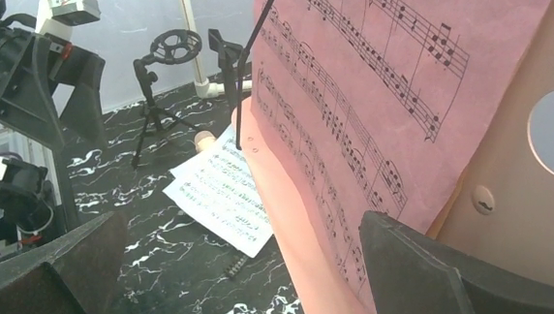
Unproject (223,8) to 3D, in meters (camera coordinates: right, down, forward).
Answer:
(-0.129, -0.353, 0.996)

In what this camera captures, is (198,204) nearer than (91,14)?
No

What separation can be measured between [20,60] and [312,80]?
35.3 cm

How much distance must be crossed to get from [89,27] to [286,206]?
2.658 ft

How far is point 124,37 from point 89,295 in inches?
36.57

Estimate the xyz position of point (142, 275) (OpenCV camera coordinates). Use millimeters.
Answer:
(-230, 203, 701)

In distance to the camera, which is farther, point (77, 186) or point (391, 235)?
point (77, 186)

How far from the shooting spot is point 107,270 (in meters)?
0.124

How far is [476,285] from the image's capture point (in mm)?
79

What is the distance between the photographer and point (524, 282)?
0.083m

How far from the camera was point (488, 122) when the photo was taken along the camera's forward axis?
11.8 centimetres

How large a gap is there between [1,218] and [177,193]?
34.7 cm

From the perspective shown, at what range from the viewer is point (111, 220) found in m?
0.128

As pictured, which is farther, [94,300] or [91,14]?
[91,14]

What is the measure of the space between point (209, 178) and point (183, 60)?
0.745 ft

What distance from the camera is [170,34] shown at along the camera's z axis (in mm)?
801

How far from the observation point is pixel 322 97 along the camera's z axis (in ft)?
0.692

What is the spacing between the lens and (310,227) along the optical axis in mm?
244

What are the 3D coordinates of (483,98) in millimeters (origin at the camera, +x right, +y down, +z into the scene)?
(56, -16, 118)

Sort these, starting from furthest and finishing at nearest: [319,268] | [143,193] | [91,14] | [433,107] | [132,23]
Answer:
[132,23] → [143,193] → [91,14] → [319,268] → [433,107]

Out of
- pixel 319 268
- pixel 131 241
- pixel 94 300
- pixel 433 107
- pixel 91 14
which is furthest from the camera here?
pixel 131 241

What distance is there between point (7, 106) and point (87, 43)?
537 millimetres

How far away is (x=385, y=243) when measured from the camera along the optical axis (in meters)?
0.123
